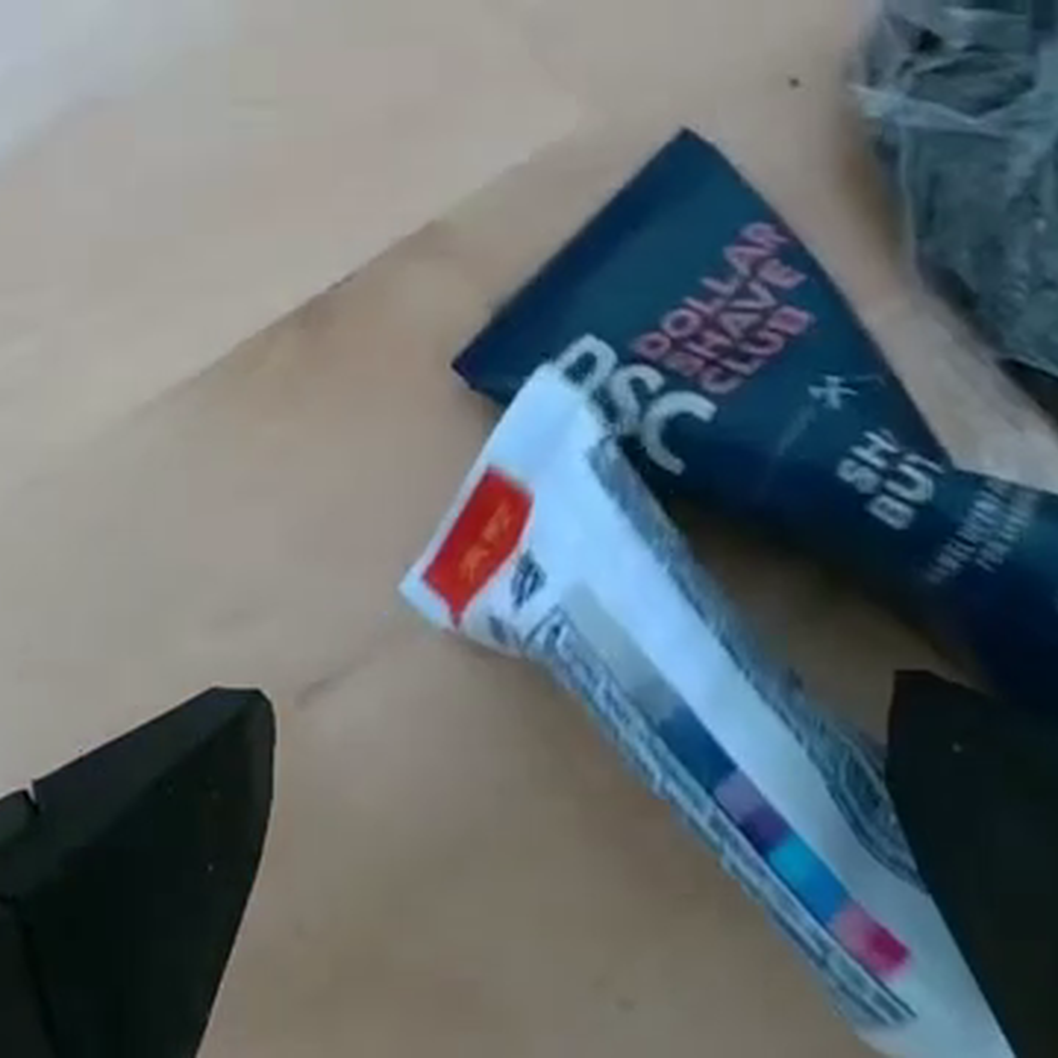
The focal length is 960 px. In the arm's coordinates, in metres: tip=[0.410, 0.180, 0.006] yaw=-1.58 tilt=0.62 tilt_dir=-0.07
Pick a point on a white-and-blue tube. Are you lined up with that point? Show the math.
White-and-blue tube: pixel (674, 706)
Where the gripper would land, going straight down: (577, 705)
Error right in the image ≈ 0.008 m
Error up in the image ≈ -0.001 m
Image right, in the arm's axes = (cos(yaw), sin(yaw)) = (cos(-1.58), sin(-1.58)) = (-0.009, -1.000)
Image up, in the arm's axes = (-sin(yaw), cos(yaw)) = (1.000, -0.009)
Move = error right · image right + error up · image up = 0.008 · (-0.009, -1.000) + (-0.001) · (1.000, -0.009) = (-0.001, -0.008) m
Goal = tip + move = (0.410, 0.180) + (-0.001, -0.008) = (0.409, 0.172) m
Length of the move = √((-0.001)² + (-0.008)²) = 0.008 m
Lined up (within 0.02 m)? 0.008 < 0.02, so yes
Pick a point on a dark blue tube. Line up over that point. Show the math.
Dark blue tube: pixel (924, 504)
Where the gripper would land, going straight down: (577, 705)
Error right in the image ≈ 0.032 m
Error up in the image ≈ 0.017 m
Image right, in the arm's axes = (cos(yaw), sin(yaw)) = (cos(-1.58), sin(-1.58)) = (-0.009, -1.000)
Image up, in the arm's axes = (-sin(yaw), cos(yaw)) = (1.000, -0.009)
Move = error right · image right + error up · image up = 0.032 · (-0.009, -1.000) + 0.017 · (1.000, -0.009) = (0.017, -0.032) m
Goal = tip + move = (0.410, 0.180) + (0.017, -0.032) = (0.427, 0.148) m
Length of the move = √(0.017² + (-0.032)²) = 0.036 m
Lined up before the move (within 0.02 m)? 0.036 ≥ 0.02, so no
